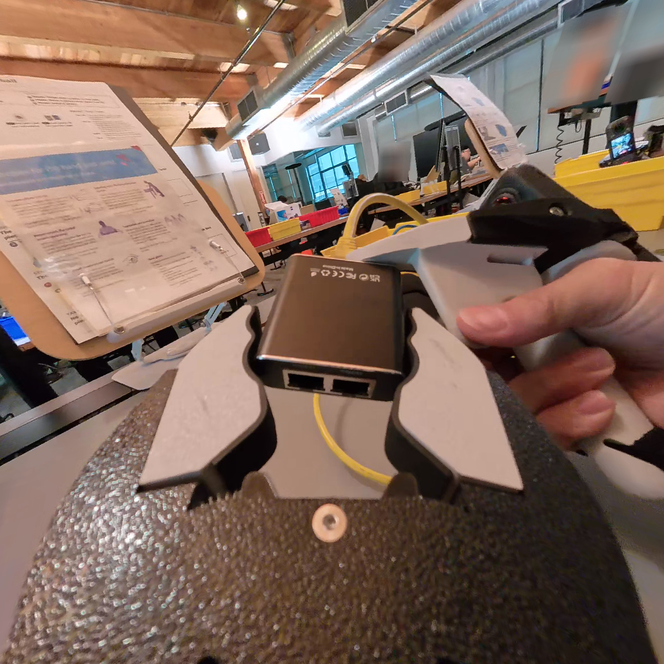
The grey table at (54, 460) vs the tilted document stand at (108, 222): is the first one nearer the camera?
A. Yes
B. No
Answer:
A. Yes
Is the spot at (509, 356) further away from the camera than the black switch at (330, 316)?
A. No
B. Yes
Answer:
B. Yes
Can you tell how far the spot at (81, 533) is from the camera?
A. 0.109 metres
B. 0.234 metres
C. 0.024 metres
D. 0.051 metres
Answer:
D. 0.051 metres
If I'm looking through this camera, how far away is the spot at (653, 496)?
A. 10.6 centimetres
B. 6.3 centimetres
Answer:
A. 10.6 centimetres
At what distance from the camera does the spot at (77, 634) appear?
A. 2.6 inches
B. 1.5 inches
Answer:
B. 1.5 inches
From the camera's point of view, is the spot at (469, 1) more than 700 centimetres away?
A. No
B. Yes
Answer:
A. No
